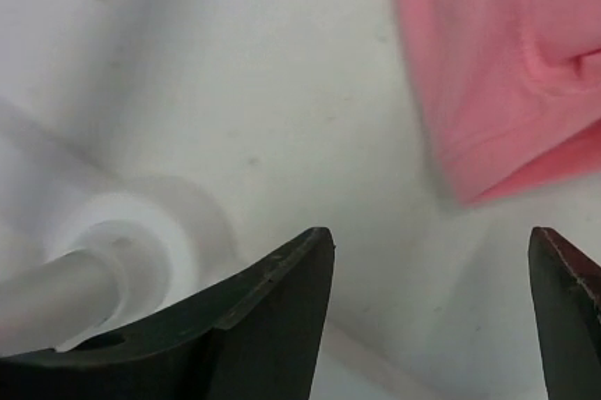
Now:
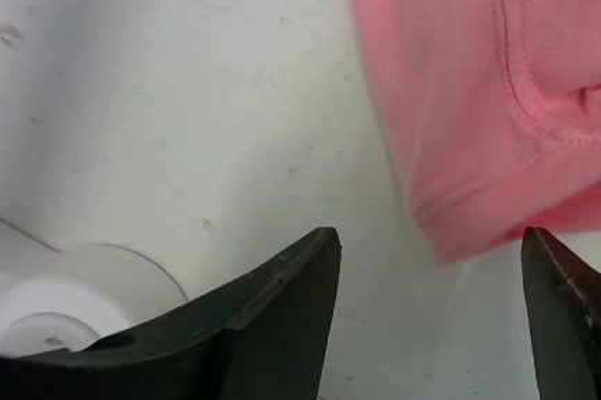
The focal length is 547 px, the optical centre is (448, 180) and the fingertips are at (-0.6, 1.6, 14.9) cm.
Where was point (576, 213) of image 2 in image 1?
[575, 158]
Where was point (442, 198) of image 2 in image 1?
[460, 145]
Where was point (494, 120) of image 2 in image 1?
[505, 80]
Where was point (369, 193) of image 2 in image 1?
[397, 140]
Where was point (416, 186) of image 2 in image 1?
[437, 134]
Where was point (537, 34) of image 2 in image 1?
[543, 9]
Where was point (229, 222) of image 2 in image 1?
[272, 162]
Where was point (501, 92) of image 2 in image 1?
[512, 58]
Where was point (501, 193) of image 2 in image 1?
[510, 140]
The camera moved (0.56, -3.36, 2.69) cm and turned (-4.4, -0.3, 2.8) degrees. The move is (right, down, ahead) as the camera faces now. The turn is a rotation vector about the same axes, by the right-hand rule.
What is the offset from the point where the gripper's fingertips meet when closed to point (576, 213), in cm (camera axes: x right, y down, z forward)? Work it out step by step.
Same point in image 1: (575, 158)
Lens distortion: small
With the camera's turn undone = (575, 158) rotated by (4.4, 0.3, -2.8) degrees = (577, 109)
Parallax in y = 109 - 213 = -104 px
Pixels from centre = 109 - 180 = -71 px
Depth = (focal length · move down - pixels from centre · move ahead) / parallax = (547 · (-3.36) - (-71) · 2.69) / (-104) = (-1837.92 - (-190.99)) / (-104) = -1646.93 / (-104) = 15.8 cm
Right of the camera = (x - centre x) · depth / focal length = (576 - 448) · 15.8 / 547 = 3.7 cm
Down from the camera = (y - centre y) · depth / focal length = (213 - 180) · 15.8 / 547 = 1.0 cm
From the fingertips = (right, down, depth) - fingertips = (3.7, 1.0, 15.8) - (-0.6, 1.6, 14.9) = (4.3, -0.6, 0.9) cm
Is that point where the fingertips would close? maybe
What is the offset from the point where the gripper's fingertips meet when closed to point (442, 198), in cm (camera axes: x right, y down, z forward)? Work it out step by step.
Same point in image 1: (460, 145)
Lens distortion: small
With the camera's turn undone = (460, 145) rotated by (4.4, 0.3, -2.8) degrees = (460, 102)
Parallax in y = 102 - 198 = -96 px
Pixels from centre = 102 - 180 = -78 px
Depth = (focal length · move down - pixels from centre · move ahead) / parallax = (547 · (-3.36) - (-78) · 2.69) / (-96) = (-1837.92 - (-209.82)) / (-96) = -1628.1 / (-96) = 17.0 cm
Right of the camera = (x - centre x) · depth / focal length = (442 - 448) · 17.0 / 547 = -0.2 cm
Down from the camera = (y - centre y) · depth / focal length = (198 - 180) · 17.0 / 547 = 0.6 cm
From the fingertips = (right, down, depth) - fingertips = (-0.2, 0.6, 17.0) - (-0.6, 1.6, 14.9) = (0.4, -1.0, 2.1) cm
Is that point where the fingertips would close? no
